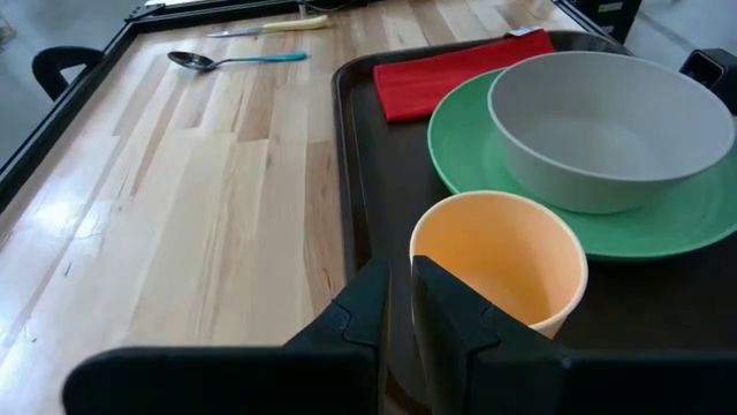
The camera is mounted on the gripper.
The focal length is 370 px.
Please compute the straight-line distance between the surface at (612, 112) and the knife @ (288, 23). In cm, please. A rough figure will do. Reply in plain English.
It's about 51 centimeters.
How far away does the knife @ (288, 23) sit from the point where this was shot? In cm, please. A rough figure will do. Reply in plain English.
That's 63 centimeters.
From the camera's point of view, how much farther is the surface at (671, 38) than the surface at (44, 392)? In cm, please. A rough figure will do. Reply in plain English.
191 centimeters behind.
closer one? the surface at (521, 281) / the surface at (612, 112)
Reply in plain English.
The surface at (521, 281) sits closer.
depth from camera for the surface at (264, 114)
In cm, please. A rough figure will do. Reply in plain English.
Close to 47 centimeters.
